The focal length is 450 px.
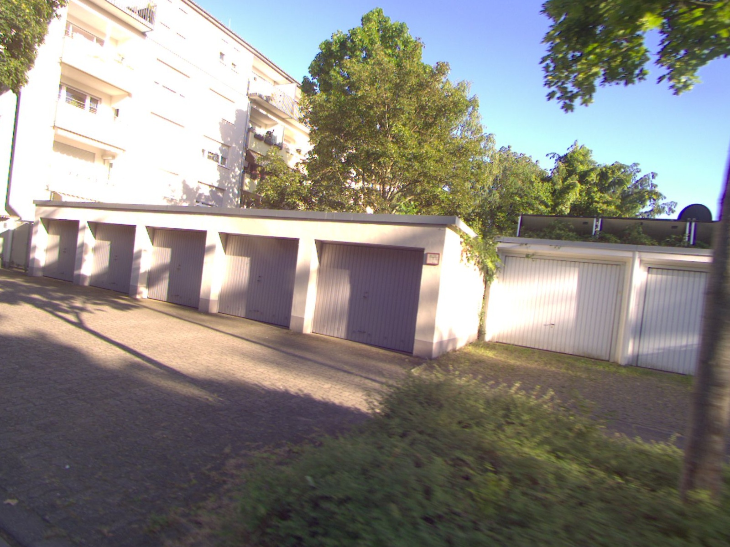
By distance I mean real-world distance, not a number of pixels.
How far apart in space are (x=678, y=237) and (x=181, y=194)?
2412 centimetres

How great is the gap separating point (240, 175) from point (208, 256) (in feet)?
68.2

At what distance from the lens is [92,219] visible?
13357 mm

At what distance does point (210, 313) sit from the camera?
10752 millimetres

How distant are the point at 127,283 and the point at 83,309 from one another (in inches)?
141

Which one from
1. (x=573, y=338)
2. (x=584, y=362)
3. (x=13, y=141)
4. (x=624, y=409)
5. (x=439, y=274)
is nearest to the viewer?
(x=624, y=409)

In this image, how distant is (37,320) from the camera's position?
7.54 m

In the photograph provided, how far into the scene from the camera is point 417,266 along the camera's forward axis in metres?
8.56

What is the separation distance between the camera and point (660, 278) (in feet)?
32.2

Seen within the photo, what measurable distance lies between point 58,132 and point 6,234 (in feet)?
16.7

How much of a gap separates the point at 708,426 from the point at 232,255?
945cm

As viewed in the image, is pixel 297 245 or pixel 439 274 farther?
pixel 297 245

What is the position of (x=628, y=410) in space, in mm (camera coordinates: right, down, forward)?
(3614, 1808, 6246)

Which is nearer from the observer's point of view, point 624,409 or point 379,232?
point 624,409

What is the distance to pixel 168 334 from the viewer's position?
7666 millimetres

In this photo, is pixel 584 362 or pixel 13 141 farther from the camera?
pixel 13 141

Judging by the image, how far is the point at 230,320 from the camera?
1001 centimetres

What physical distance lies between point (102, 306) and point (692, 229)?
1318cm

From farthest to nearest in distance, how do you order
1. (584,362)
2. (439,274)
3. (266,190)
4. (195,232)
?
(266,190) → (195,232) → (584,362) → (439,274)

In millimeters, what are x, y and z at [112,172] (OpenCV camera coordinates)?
(-13483, -5193, 23733)

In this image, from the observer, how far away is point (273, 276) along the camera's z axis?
1023 centimetres

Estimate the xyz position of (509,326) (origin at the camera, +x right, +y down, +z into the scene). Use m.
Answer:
(3.54, 1.26, 11.12)

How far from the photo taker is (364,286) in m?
9.09
